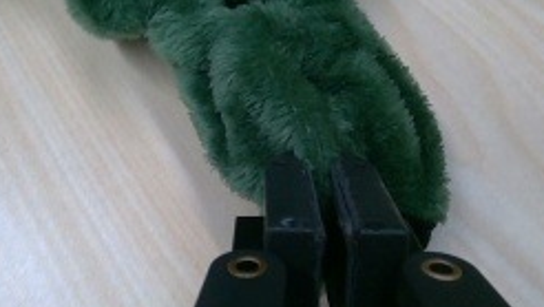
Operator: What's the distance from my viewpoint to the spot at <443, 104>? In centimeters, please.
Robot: 15.0cm
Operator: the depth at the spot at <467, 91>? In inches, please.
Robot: 6.0in
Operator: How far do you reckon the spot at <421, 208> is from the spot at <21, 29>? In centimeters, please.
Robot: 14.8cm
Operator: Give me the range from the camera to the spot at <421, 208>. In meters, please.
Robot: 0.100m
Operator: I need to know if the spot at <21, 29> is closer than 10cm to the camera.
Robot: No
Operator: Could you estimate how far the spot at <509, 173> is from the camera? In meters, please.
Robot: 0.140m
